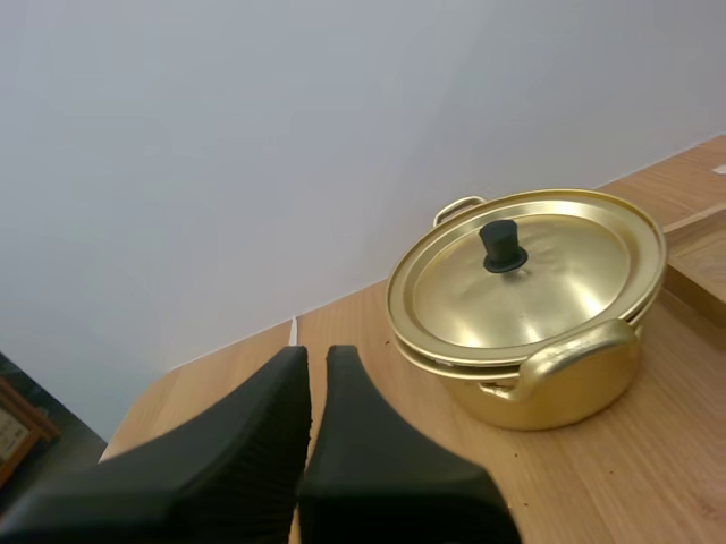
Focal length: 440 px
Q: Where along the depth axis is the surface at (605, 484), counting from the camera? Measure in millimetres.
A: 222 millimetres or so.
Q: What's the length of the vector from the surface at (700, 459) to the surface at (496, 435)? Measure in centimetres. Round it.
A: The distance is about 10 centimetres.
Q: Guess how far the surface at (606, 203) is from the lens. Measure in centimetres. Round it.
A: Approximately 29 centimetres.
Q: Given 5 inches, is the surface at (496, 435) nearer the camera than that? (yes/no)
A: no
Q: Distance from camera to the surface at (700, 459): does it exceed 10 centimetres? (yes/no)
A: yes
